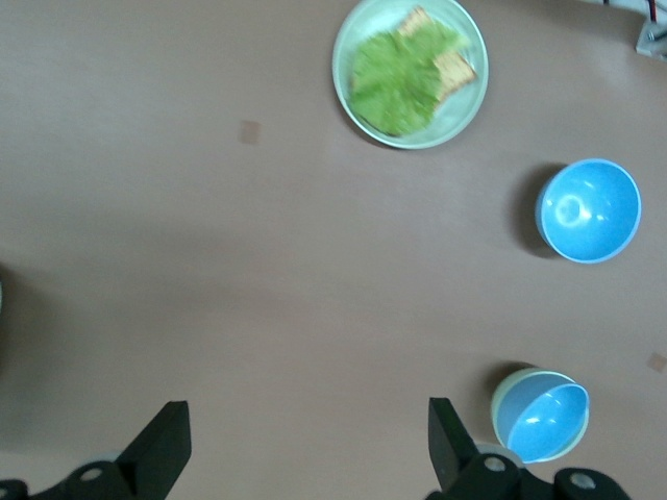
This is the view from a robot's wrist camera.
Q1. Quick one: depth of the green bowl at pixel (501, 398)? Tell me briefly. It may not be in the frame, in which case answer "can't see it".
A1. Estimated at 21.7 inches.

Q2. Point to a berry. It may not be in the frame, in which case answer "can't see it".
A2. can't see it

